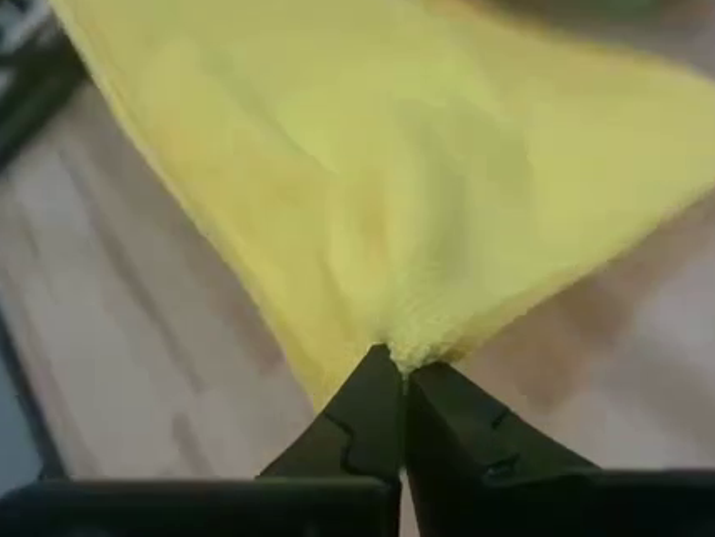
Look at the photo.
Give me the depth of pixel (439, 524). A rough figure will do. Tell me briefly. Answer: Relative to the camera, pixel (439, 524) sits at a depth of 0.07 m.
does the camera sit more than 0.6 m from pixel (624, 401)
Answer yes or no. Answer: no
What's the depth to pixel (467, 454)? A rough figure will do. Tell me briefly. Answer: From the viewpoint of this photo, pixel (467, 454) is 0.06 m away.
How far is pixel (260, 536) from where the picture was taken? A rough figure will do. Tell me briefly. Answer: Relative to the camera, pixel (260, 536) sits at a depth of 0.03 m.
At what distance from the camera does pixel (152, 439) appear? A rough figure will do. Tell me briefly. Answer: The range from the camera to pixel (152, 439) is 0.38 m.
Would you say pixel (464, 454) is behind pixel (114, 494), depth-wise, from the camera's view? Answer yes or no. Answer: yes
